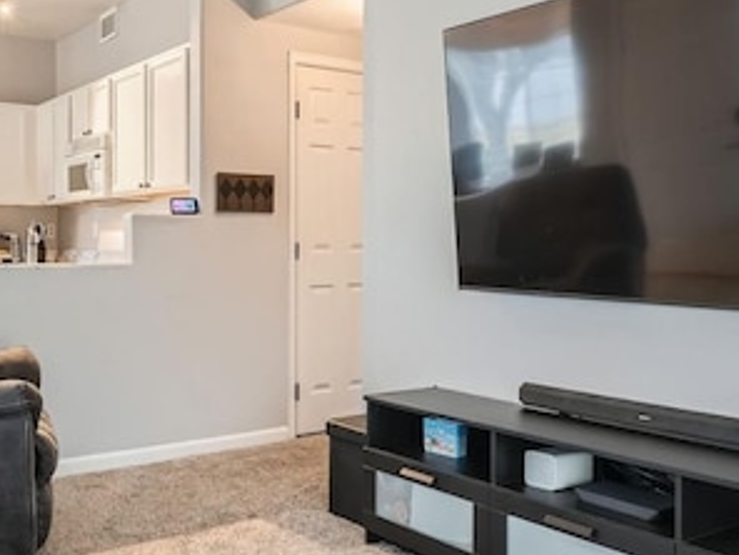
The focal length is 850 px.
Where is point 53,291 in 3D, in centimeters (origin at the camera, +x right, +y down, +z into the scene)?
(-153, 7, 392)

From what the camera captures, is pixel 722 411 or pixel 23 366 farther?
pixel 23 366

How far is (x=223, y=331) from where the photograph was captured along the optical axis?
179 inches

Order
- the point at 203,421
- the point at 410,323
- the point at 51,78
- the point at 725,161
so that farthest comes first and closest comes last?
the point at 51,78 → the point at 203,421 → the point at 410,323 → the point at 725,161

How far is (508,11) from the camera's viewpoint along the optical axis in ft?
10.6

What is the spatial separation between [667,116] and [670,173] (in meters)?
0.17

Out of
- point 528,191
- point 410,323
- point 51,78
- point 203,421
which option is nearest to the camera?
point 528,191

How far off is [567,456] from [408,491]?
600mm

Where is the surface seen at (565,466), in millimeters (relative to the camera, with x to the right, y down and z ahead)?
(592, 587, 2819)

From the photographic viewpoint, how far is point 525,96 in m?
3.05

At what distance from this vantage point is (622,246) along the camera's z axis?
285cm

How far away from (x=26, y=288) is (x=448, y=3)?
2.28m

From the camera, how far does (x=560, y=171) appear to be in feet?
9.77

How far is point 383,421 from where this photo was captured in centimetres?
330

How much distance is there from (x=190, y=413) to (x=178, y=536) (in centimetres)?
125

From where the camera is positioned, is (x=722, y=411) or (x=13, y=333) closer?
(x=722, y=411)

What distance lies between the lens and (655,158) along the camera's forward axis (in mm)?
2720

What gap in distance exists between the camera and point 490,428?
2866mm

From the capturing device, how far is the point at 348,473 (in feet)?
11.4

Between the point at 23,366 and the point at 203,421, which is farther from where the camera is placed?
the point at 203,421

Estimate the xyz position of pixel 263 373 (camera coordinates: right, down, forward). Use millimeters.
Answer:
(-605, 536, 4730)

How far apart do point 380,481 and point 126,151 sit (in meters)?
2.90

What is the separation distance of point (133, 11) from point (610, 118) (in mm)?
3954
